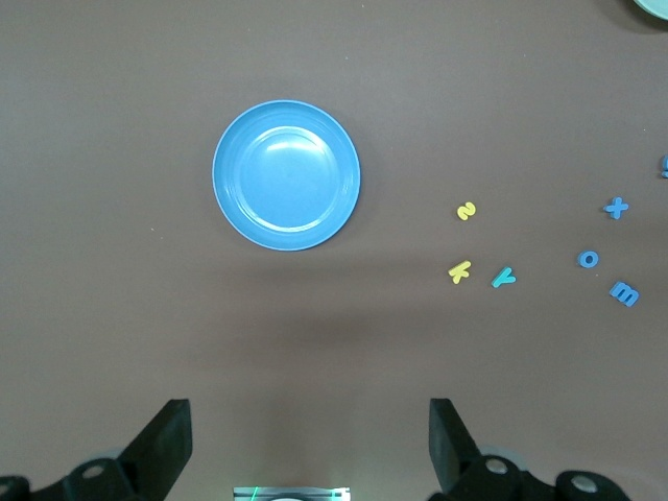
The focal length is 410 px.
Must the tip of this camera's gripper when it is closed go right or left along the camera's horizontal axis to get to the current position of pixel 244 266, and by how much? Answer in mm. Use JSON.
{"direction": "left", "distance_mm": 124}

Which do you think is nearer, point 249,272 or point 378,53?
point 378,53

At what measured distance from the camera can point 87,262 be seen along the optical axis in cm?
59.3

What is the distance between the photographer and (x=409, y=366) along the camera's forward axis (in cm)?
61.6

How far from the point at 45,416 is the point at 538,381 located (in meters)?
0.784

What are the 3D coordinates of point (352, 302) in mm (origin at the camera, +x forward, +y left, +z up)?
(597, -22, -69)

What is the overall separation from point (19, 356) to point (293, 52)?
620 mm

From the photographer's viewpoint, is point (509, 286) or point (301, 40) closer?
point (301, 40)

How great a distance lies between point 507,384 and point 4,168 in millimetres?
802

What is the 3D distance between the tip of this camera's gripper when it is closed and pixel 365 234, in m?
0.424

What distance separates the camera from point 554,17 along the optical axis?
1.679 ft

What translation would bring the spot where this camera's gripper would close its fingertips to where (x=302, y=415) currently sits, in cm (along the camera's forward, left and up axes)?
(47.3, 4.5, -19.2)

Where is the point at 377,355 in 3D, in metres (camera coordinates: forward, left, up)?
(0.613, -0.061, -0.152)

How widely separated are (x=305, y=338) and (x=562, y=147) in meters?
0.450

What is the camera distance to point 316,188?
0.559 m

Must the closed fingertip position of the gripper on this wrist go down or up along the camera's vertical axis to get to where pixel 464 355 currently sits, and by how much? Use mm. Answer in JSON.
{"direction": "down", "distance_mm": 89}

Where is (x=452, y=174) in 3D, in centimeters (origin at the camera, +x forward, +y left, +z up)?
(55.6, -15.8, 11.0)

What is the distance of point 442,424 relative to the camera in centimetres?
13.2

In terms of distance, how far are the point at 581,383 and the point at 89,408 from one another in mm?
776

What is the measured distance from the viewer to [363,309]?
23.56 inches

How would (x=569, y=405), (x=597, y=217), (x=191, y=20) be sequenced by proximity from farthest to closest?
(x=569, y=405) → (x=597, y=217) → (x=191, y=20)

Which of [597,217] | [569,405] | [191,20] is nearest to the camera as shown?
[191,20]

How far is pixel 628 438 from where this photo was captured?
634 mm

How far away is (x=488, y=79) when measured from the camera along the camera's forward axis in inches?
20.83

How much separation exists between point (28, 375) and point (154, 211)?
0.345 meters

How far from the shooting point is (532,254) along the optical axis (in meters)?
0.576
